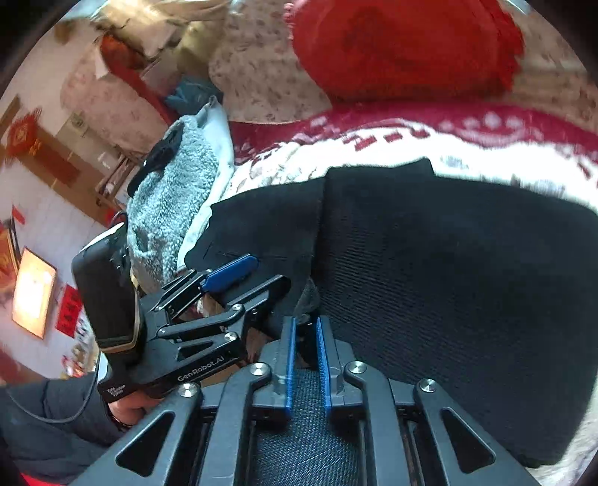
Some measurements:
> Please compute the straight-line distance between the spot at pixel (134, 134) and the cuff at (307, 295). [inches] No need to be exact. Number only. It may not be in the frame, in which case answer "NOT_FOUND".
65
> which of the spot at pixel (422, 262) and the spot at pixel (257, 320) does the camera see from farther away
spot at pixel (257, 320)
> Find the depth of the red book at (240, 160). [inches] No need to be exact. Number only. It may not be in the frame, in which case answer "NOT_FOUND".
NOT_FOUND
